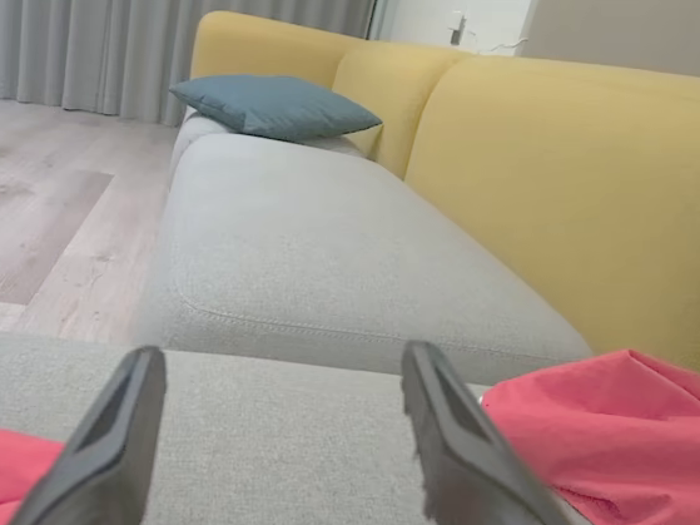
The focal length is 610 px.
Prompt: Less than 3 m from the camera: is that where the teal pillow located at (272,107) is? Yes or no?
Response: yes

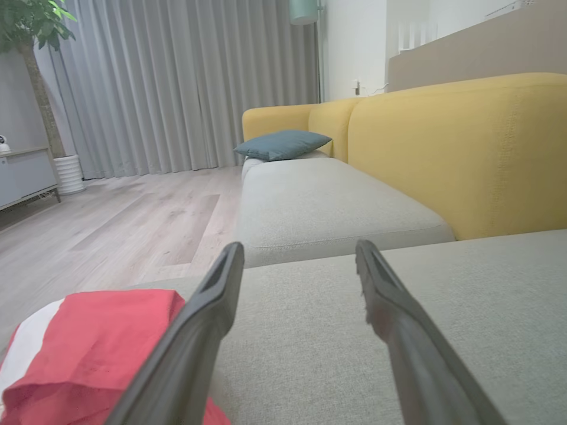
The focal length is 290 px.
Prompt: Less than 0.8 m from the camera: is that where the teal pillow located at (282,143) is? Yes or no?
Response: no

